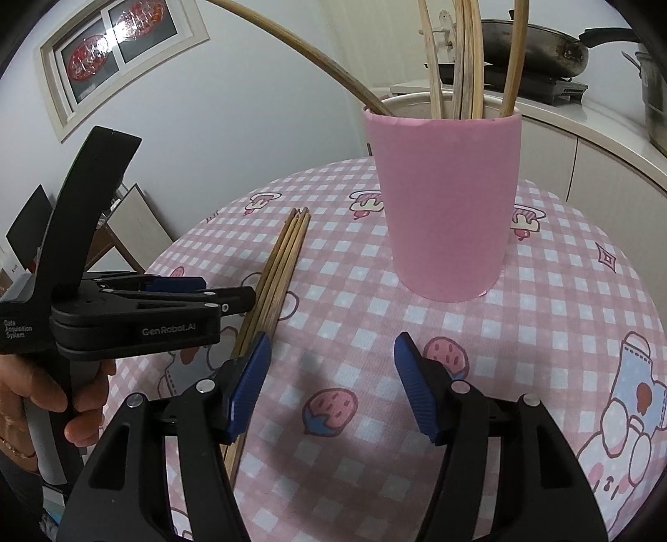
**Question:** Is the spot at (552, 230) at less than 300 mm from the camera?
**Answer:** yes

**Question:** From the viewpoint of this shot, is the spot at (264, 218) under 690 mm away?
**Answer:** yes

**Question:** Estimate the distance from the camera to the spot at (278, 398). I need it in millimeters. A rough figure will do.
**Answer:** around 132 mm

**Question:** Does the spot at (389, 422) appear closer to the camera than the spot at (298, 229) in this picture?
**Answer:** yes

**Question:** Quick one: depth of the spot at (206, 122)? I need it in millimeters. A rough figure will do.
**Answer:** around 1104 mm

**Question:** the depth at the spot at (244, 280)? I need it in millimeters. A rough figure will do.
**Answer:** around 212 mm

